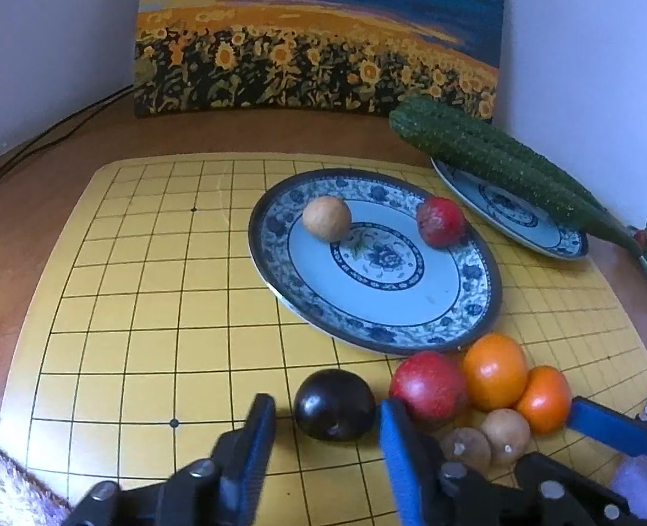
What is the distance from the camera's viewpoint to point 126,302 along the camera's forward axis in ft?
0.475

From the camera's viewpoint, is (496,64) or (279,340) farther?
(496,64)

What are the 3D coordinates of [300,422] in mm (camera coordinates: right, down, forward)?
(-8, 55, 107)

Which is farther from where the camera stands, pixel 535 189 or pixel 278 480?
pixel 535 189

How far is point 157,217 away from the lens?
19.2cm

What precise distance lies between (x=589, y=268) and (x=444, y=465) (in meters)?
0.304

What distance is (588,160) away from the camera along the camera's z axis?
16.66 inches

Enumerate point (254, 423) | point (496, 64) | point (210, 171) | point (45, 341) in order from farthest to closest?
point (496, 64) → point (210, 171) → point (45, 341) → point (254, 423)

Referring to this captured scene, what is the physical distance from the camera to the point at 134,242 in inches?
6.84

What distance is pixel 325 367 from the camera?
0.140 m

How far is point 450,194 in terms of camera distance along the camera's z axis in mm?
278

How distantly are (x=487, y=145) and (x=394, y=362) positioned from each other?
0.708ft

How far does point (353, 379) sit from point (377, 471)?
0.130 ft

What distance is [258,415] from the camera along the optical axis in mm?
98

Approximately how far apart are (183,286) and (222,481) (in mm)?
110

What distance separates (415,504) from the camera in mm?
61

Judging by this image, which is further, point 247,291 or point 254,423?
point 247,291

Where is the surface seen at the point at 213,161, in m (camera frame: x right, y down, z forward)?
(-0.085, -0.082, 0.248)

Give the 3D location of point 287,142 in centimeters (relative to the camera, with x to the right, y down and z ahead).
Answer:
(-3.3, -11.2, 29.7)

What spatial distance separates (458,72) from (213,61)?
1.054 feet

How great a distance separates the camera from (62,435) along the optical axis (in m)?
0.093

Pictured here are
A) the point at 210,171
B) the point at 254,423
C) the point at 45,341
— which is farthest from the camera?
the point at 210,171

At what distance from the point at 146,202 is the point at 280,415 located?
164 millimetres
